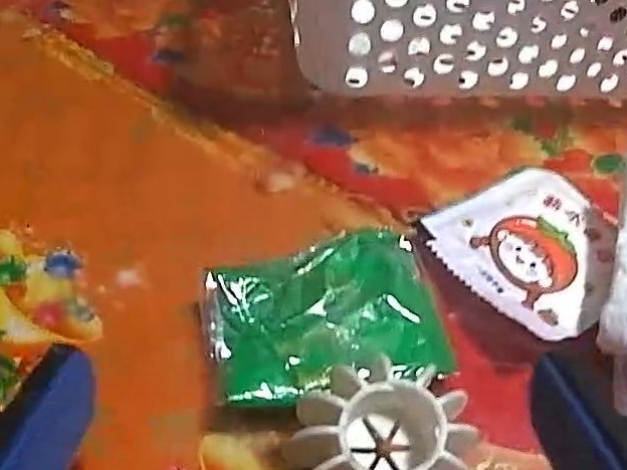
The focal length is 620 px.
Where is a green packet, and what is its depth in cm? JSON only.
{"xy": [353, 298], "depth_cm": 17.2}
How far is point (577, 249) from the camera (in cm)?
19.0
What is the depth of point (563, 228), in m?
0.198
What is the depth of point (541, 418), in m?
0.105
